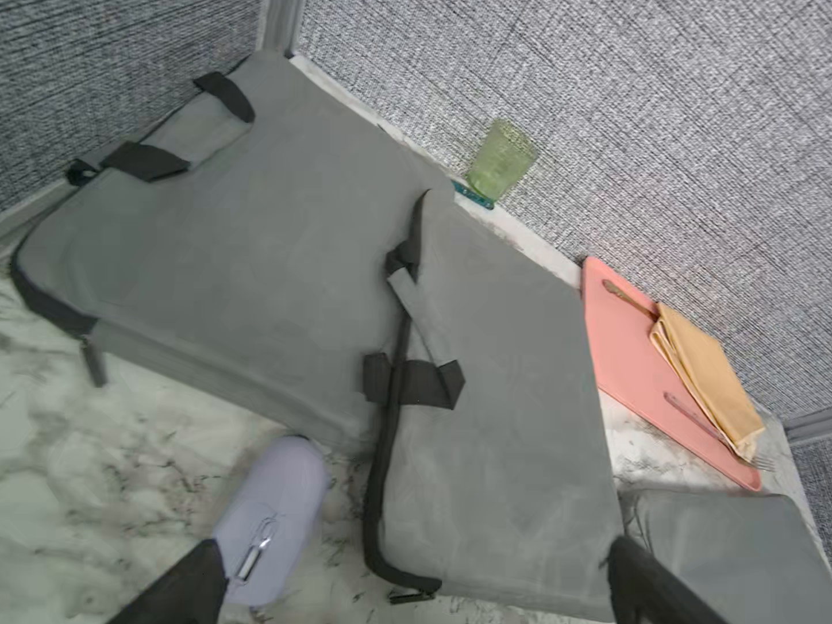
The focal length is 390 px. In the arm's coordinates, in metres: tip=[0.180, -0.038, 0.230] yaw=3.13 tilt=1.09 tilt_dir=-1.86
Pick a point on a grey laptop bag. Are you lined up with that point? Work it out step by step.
Grey laptop bag: at (488, 434)
Where the gripper would land if it went straight down: (261, 575)
Gap right in the picture: about 0.172 m
Gap up in the picture: about 0.103 m
Picture right, in the arm's axes = (cos(yaw), sin(yaw)) = (cos(3.13), sin(3.13)) = (-1.000, 0.012)
Picture up, in the arm's axes = (-sin(yaw), cos(yaw)) = (-0.012, -1.000)
Move = gap right * picture right + gap up * picture up = 0.172 * (-1.000, 0.012) + 0.103 * (-0.012, -1.000) = (-0.173, -0.101) m
New position = tip + move = (0.180, -0.038) + (-0.173, -0.101) = (0.007, -0.139) m
Length of the move = sqrt((-0.173)^2 + (-0.101)^2) = 0.200 m
Lined up (within 0.02 m)? 0.200 >= 0.02, so no
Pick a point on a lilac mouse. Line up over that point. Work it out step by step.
Lilac mouse: at (270, 523)
Where the gripper would land if it went straight down: (261, 575)
Gap right in the picture: about 0.001 m
Gap up in the picture: about 0.027 m
Picture right, in the arm's axes = (cos(yaw), sin(yaw)) = (cos(3.13), sin(3.13)) = (-1.000, 0.012)
Picture up, in the arm's axes = (-sin(yaw), cos(yaw)) = (-0.012, -1.000)
Move = gap right * picture right + gap up * picture up = 0.001 * (-1.000, 0.012) + 0.027 * (-0.012, -1.000) = (-0.001, -0.027) m
New position = tip + move = (0.180, -0.038) + (-0.001, -0.027) = (0.179, -0.065) m
Length of the move = sqrt((-0.001)^2 + (-0.027)^2) = 0.027 m
Lined up to begin with (within 0.02 m)? 0.027 >= 0.02, so no
